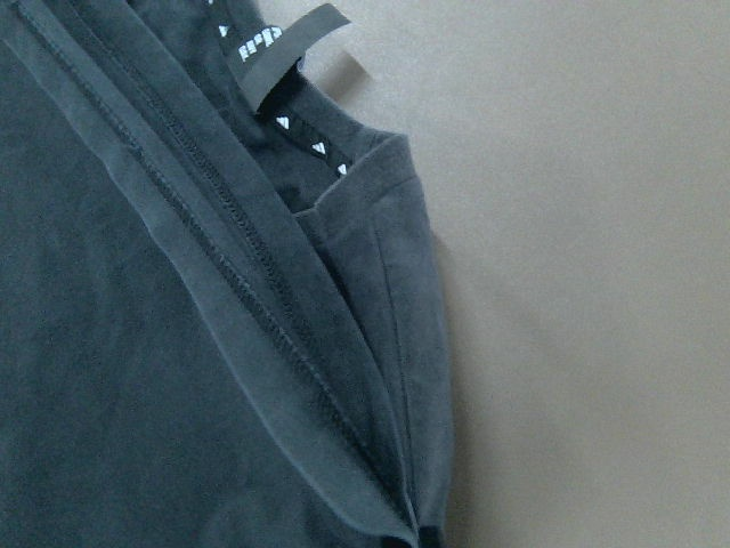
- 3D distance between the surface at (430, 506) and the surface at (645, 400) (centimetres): 8.8
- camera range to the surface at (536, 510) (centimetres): 19.2
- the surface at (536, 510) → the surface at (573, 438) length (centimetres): 2.9
